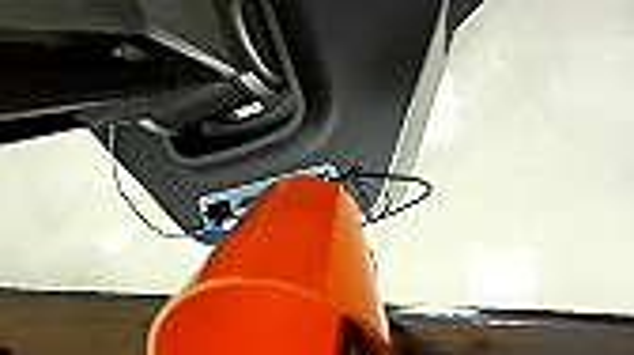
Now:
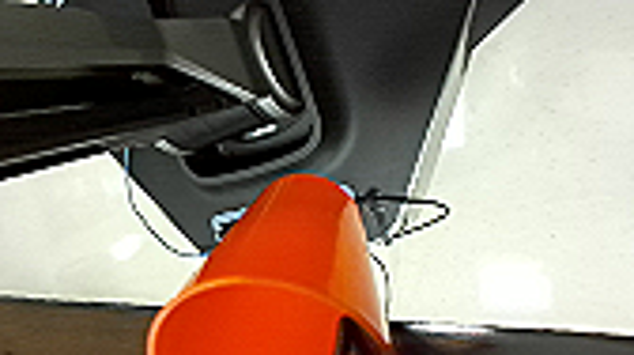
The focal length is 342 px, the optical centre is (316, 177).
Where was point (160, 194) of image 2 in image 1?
[145, 175]
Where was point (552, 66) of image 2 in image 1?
[535, 50]
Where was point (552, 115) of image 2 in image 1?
[535, 99]
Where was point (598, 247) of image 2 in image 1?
[578, 229]
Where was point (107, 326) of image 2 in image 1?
[98, 315]
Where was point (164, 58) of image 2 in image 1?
[144, 29]
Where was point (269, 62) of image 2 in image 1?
[250, 36]
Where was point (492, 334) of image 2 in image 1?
[476, 315]
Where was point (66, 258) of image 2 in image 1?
[55, 248]
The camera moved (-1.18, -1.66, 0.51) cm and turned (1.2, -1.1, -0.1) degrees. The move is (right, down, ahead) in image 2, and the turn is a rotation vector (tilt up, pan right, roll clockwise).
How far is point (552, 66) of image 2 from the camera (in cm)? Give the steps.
Match in image 1: (535, 50)
Lens distortion: small
Without the rotation = (535, 50) rotated by (-1.2, 1.1, 0.1) degrees = (543, 57)
Parallax in x = 543 - 552 = -9 px, too small to triangulate
Depth by eye: about 56.9 cm
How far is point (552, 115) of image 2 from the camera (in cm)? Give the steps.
Match in image 1: (535, 99)
Lens distortion: small
Without the rotation = (535, 99) rotated by (-1.2, 1.1, 0.1) degrees = (543, 106)
Parallax in x = 543 - 552 = -9 px, too small to triangulate
Depth by eye: about 59.1 cm
